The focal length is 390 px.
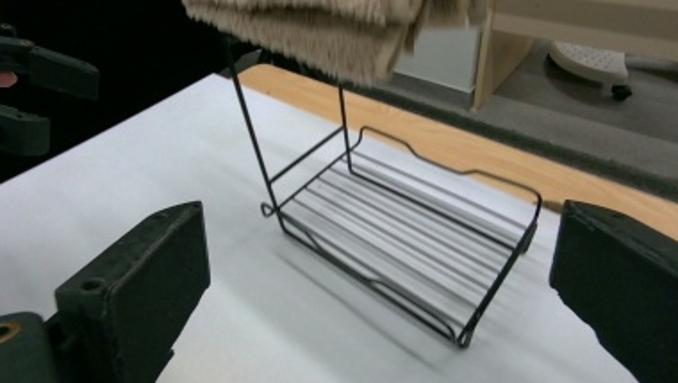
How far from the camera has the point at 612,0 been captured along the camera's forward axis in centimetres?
107.5

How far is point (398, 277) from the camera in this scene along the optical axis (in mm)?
332

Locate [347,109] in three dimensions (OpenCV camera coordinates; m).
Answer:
(0.012, -0.120, 0.566)

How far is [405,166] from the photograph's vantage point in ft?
1.428

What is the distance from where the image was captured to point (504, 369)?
26.9 cm

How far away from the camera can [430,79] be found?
5.219ft

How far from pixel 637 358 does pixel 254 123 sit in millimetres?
504

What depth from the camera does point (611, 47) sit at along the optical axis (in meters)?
1.144

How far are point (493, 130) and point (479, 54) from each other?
0.288m

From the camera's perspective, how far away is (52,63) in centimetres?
26.8

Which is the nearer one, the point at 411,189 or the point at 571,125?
the point at 411,189

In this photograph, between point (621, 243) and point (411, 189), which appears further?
point (411, 189)

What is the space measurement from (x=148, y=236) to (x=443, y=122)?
1.539 metres

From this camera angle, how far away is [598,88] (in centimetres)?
155.7

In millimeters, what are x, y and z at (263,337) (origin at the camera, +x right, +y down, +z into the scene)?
(-60, 116, 307)

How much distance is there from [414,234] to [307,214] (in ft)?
0.360

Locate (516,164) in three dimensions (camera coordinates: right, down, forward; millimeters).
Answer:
(204, -31, 443)

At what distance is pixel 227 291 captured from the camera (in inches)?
13.49

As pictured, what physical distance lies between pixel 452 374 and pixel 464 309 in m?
0.053

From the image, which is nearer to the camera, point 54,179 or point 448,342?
point 448,342

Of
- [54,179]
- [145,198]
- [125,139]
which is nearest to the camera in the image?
[145,198]

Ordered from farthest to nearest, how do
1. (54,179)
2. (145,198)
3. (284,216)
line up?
(54,179)
(145,198)
(284,216)

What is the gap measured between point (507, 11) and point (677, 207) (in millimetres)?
1121
